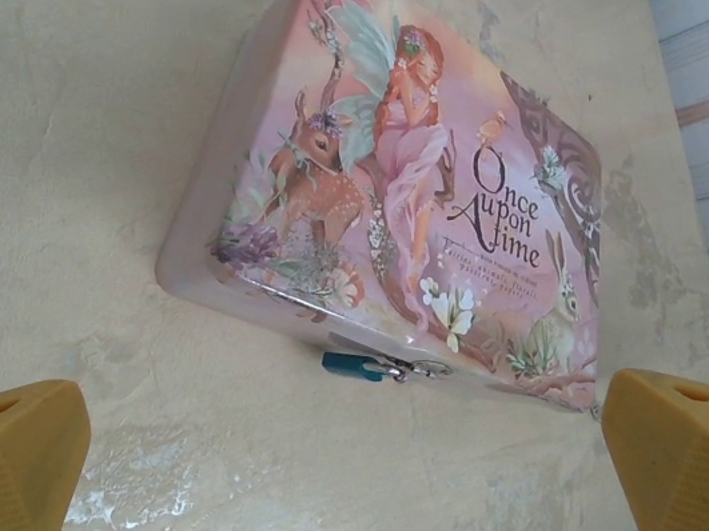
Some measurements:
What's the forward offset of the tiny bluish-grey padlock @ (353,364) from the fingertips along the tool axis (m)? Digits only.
0.140
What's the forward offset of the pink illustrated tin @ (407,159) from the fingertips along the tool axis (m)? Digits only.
0.167
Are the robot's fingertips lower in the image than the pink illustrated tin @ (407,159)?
yes
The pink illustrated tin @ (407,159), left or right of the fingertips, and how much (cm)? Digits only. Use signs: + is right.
3.3
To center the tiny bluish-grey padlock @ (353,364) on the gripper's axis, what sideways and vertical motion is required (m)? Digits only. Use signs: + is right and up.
(0.008, -0.122)
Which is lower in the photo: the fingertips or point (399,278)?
the fingertips
